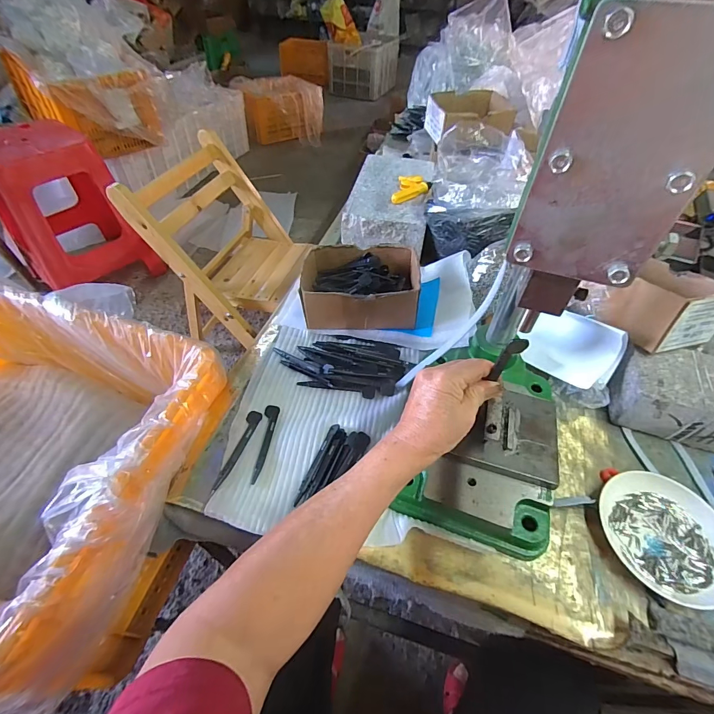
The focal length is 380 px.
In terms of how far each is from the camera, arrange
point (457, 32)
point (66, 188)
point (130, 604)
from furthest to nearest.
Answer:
point (66, 188) → point (457, 32) → point (130, 604)

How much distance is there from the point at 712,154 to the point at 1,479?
0.768m

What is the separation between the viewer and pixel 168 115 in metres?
1.332

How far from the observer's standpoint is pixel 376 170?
710 millimetres

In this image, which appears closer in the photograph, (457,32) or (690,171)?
(690,171)

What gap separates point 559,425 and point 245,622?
0.393m

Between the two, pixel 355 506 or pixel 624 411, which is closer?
pixel 355 506

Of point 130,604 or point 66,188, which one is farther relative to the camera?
point 66,188

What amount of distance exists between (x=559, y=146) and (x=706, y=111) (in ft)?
0.188

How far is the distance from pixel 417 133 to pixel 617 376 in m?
0.721

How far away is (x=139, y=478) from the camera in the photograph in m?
0.376

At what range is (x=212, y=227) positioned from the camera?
1.577m

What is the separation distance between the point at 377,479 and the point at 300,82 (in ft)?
8.140

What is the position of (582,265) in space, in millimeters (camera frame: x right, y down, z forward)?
(140, -57, 233)

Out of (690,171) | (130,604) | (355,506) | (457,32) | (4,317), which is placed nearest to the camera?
(690,171)

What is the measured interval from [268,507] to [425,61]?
46.33 inches

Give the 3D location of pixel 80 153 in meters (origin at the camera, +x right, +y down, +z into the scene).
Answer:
(-0.765, -0.563, 1.030)

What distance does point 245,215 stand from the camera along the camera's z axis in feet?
3.565

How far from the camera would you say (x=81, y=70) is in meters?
1.091

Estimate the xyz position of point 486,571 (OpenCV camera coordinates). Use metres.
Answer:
(0.118, 0.195, 0.347)

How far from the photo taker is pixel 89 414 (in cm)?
55.6

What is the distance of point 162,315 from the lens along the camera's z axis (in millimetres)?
1269

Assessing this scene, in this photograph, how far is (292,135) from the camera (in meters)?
2.150
